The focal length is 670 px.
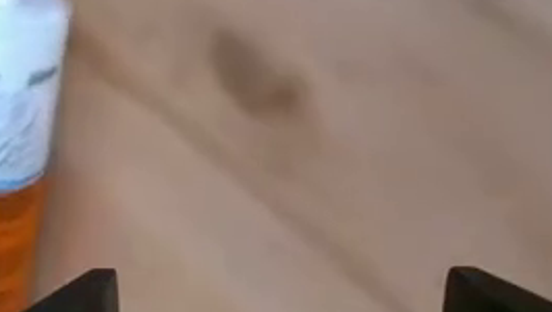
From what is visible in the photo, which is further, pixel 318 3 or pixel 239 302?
pixel 239 302

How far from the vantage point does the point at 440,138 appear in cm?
19.2

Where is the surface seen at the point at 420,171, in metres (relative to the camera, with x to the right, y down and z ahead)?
(0.041, 0.005, 0.198)

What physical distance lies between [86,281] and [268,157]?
12.4 cm

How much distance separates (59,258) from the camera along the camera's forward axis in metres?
0.272

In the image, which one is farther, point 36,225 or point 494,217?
point 36,225

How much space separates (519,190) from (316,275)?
0.232 feet

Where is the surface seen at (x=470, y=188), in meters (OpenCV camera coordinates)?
(0.054, 0.009, 0.193)

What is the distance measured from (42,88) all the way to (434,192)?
12.3 centimetres

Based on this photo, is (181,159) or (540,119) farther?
(181,159)

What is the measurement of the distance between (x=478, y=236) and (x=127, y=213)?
0.126 metres

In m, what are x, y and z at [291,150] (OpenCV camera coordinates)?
(0.004, -0.002, 0.214)

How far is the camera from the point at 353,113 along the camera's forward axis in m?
0.201

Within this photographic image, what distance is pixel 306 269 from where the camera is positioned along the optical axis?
0.736 ft

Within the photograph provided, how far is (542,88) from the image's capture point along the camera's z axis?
177 mm

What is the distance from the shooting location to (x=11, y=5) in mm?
202

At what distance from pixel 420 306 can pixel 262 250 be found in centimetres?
5.5

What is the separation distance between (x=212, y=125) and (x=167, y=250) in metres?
0.055

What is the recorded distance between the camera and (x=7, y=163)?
213mm

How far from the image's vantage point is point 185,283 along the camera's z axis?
24.9cm

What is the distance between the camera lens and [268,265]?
0.756 ft
